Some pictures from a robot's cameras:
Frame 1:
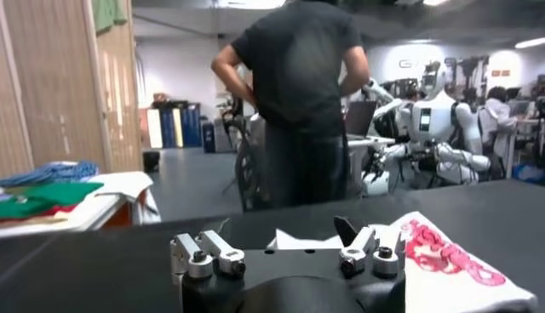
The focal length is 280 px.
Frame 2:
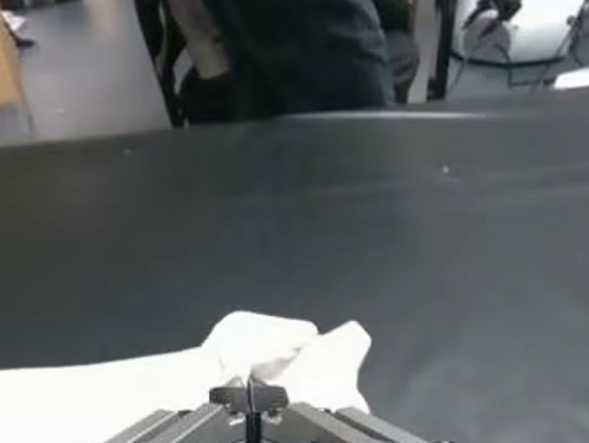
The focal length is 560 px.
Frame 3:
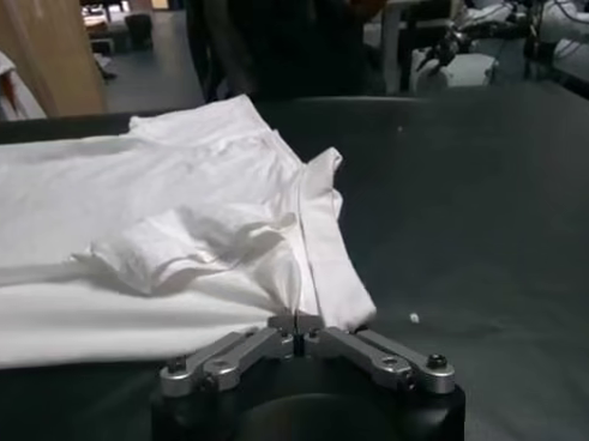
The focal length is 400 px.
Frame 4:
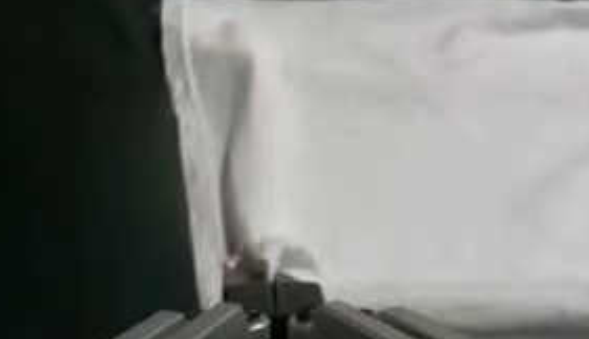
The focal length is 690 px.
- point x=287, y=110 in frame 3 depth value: 0.5 m
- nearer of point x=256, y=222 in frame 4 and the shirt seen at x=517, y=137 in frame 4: point x=256, y=222 in frame 4
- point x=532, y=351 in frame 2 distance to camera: 0.3 m
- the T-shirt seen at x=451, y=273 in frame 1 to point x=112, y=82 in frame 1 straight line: 2.5 m
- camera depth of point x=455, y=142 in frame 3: 0.4 m
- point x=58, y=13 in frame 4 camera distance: 0.5 m
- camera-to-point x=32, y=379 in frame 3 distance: 0.2 m
